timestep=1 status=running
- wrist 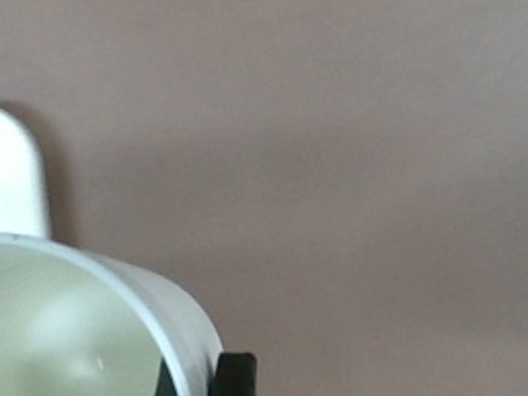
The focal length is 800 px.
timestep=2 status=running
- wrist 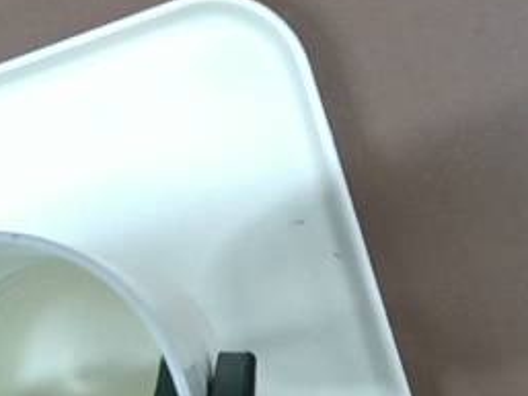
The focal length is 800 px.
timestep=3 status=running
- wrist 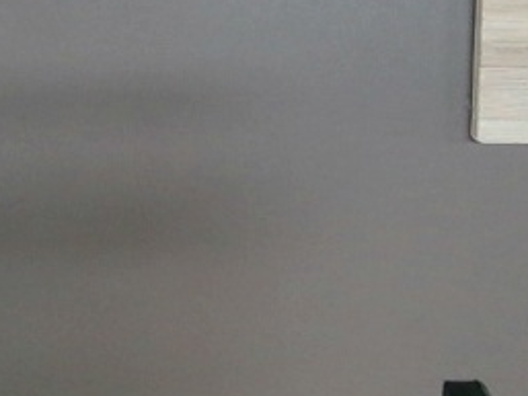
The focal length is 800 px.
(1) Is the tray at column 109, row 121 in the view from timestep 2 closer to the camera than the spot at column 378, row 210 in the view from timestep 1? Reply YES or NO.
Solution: YES
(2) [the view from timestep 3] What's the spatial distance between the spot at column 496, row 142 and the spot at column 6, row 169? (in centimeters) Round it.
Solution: 35 cm
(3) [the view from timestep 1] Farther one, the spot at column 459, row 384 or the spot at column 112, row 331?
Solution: The spot at column 459, row 384
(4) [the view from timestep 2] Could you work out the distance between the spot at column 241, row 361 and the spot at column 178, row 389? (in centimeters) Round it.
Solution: 2 cm
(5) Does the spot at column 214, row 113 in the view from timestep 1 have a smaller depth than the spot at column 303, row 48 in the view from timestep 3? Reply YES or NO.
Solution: YES
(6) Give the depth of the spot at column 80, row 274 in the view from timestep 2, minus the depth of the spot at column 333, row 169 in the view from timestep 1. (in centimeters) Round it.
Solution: -14 cm
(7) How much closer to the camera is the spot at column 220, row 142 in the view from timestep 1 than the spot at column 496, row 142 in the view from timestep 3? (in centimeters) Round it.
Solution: 22 cm
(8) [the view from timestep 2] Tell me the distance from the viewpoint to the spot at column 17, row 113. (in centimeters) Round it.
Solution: 28 cm
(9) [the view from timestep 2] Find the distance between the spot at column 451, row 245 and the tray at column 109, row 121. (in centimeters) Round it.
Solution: 12 cm
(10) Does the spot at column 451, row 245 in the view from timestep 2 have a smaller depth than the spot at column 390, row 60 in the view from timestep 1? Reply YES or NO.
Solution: YES
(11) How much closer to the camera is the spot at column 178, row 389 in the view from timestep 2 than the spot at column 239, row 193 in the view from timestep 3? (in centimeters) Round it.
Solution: 44 cm
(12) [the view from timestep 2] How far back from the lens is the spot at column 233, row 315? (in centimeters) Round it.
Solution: 27 cm
